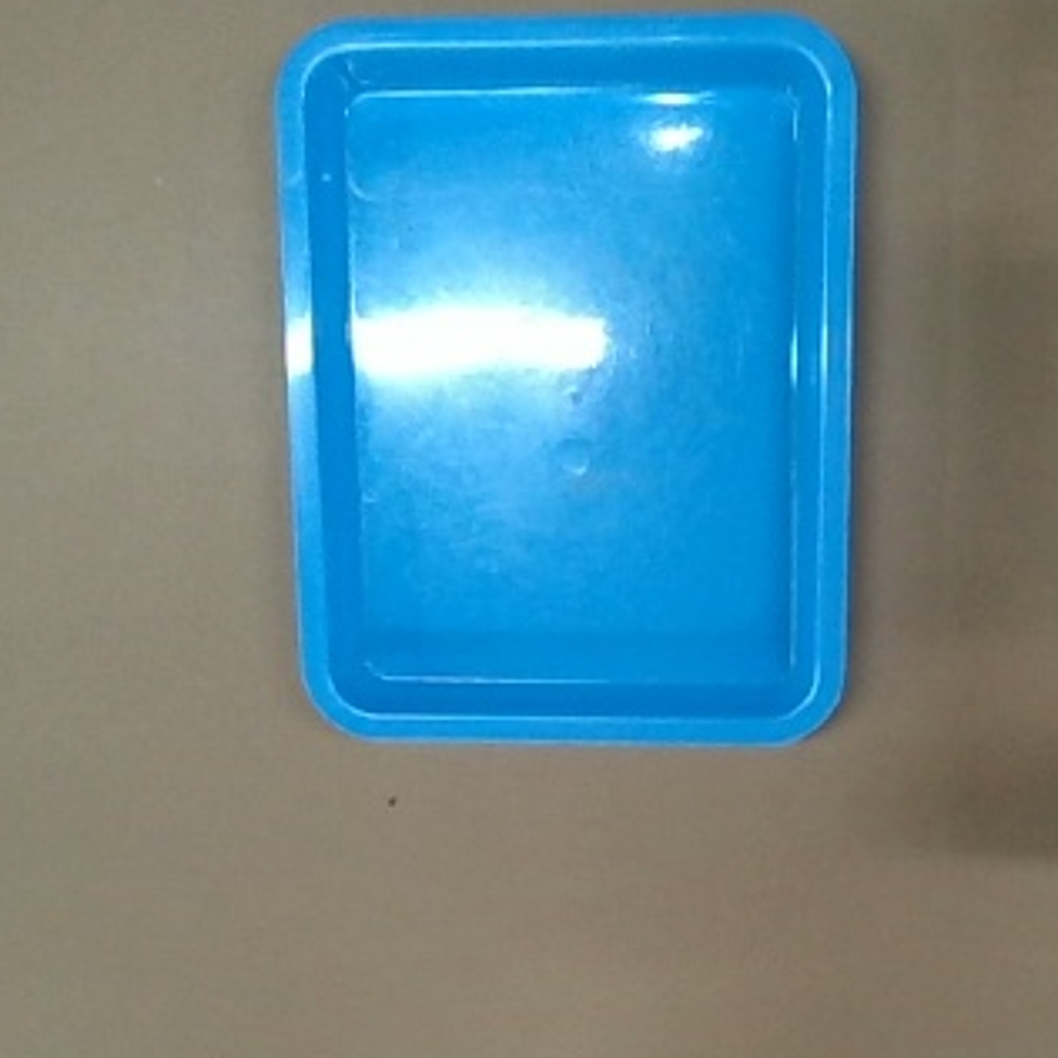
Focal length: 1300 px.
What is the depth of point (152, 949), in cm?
69.5
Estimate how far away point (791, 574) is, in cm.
64.3
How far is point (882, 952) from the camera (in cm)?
68.0
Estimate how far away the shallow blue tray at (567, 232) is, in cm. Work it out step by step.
Physical size ≈ 32.9 cm
Edges: (567, 21), (567, 738)
Apparent size = 738 - 21 = 717 px
Depth = focal length · physical size / apparent size = 1300 · 32.9 / 717 = 59.7 cm
